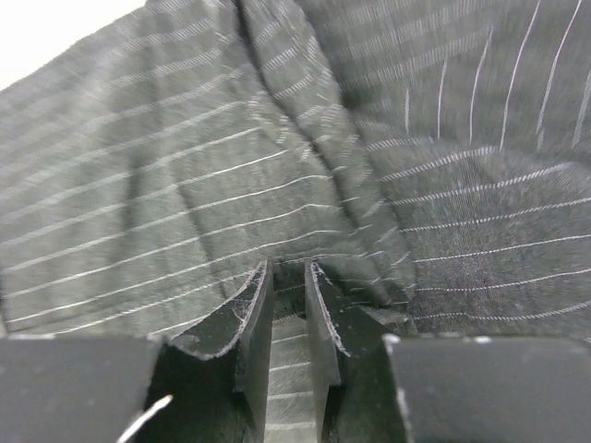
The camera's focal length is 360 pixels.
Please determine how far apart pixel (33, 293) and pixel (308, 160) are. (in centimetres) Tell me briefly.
roughly 15.5 centimeters
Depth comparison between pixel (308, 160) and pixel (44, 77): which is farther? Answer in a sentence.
Pixel (44, 77) is the farther one.
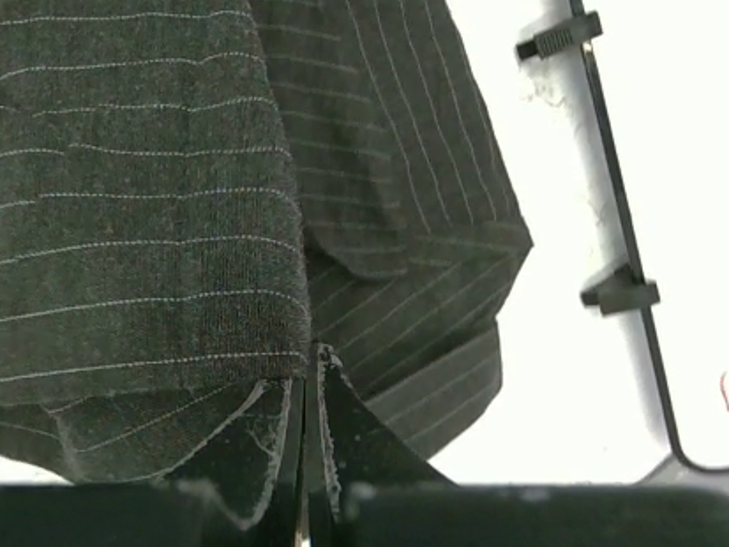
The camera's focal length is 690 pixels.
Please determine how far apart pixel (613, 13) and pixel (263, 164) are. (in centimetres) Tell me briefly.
roughly 24.6 centimeters
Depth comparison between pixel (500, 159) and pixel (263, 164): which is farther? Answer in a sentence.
Pixel (500, 159) is the farther one.
